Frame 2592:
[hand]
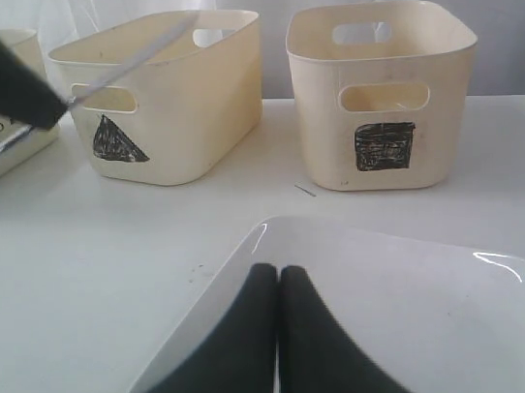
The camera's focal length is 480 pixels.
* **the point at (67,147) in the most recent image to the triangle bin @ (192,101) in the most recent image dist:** 26.5 centimeters
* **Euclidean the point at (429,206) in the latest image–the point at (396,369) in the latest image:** 18.7 centimeters
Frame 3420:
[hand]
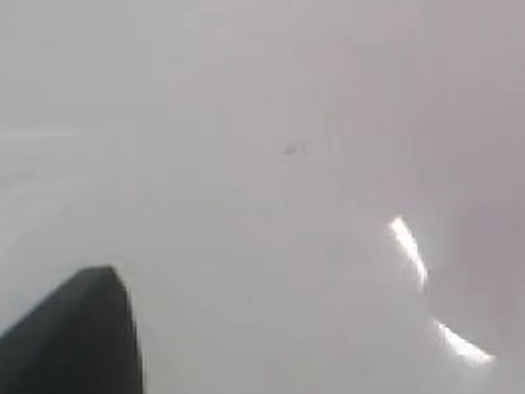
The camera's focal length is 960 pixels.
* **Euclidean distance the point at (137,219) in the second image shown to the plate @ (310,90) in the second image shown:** 4.5 centimeters
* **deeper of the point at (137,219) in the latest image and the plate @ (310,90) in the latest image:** the point at (137,219) in the latest image
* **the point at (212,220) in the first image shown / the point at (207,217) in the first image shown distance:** 0.9 centimeters
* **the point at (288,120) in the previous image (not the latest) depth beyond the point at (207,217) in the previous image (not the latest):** 17.9 centimeters
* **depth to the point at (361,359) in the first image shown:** 7.8 centimeters
